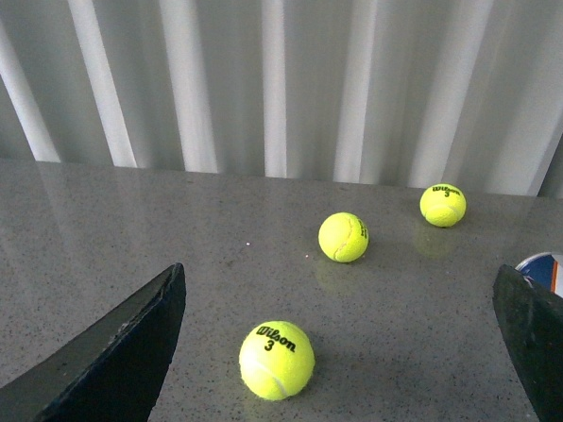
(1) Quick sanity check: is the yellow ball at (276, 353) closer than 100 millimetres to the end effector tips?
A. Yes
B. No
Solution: B. No
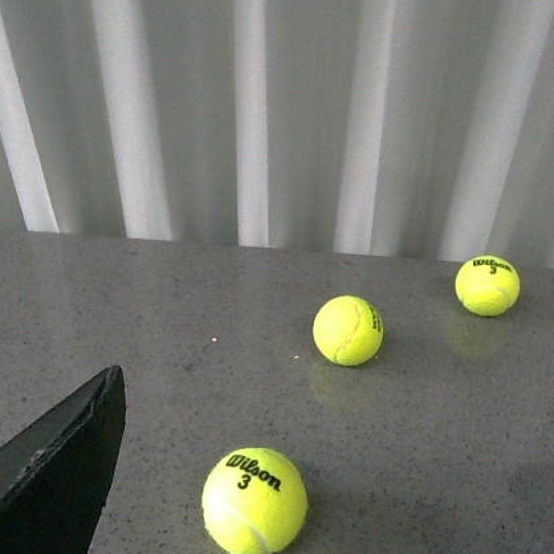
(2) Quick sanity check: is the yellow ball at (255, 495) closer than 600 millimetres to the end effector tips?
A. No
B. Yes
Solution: B. Yes
